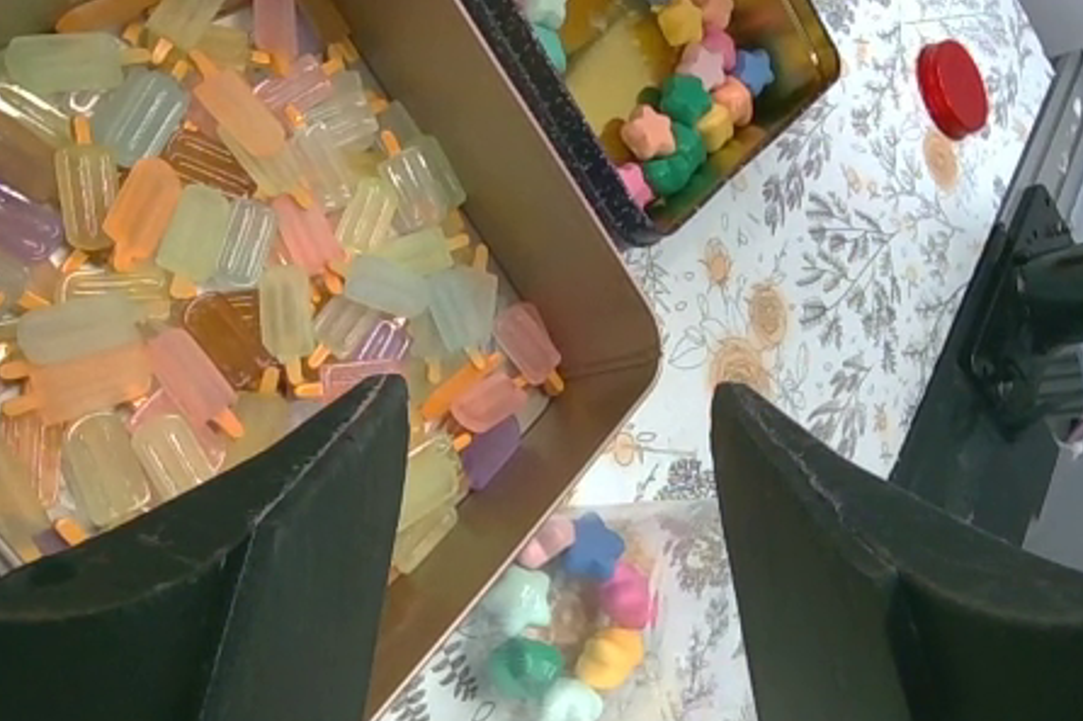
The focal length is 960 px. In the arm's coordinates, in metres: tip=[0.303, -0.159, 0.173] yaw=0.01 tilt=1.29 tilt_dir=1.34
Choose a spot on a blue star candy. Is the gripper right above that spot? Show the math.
Blue star candy: at (593, 554)
Where the gripper would land: (210, 483)
Offset right in the picture ≈ 0.119 m
Offset up in the picture ≈ -0.014 m
Picture right, in the arm's axes = (cos(yaw), sin(yaw)) = (cos(0.01), sin(0.01)) = (1.000, 0.010)
Picture up, in the arm's axes = (-sin(yaw), cos(yaw)) = (-0.010, 1.000)
Move = offset right × picture right + offset up × picture up = 0.119 × (1.000, 0.010) + (-0.014) × (-0.010, 1.000) = (0.119, -0.013) m
New position = tip + move = (0.303, -0.159) + (0.119, -0.013) = (0.422, -0.172) m
Length of the move = √(0.119² + (-0.013)²) = 0.120 m
Lined up (within 0.02 m)? 0.120 ≥ 0.02, so no
